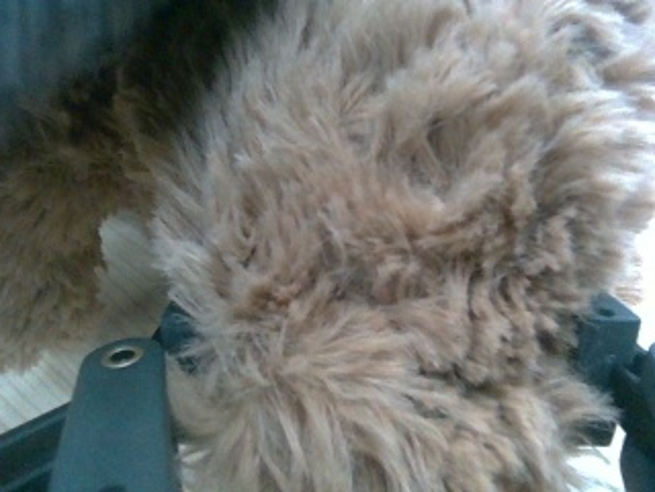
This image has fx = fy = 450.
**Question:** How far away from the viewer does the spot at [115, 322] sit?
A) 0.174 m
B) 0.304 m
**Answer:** A) 0.174 m

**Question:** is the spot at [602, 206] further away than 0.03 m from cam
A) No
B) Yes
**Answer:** B) Yes

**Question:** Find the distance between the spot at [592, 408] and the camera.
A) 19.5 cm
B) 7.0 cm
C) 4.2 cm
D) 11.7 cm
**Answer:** B) 7.0 cm

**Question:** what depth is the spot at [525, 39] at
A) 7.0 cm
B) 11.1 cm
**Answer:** A) 7.0 cm

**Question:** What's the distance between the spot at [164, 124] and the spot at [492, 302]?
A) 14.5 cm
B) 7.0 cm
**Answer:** B) 7.0 cm

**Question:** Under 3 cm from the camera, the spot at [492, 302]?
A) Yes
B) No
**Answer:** B) No

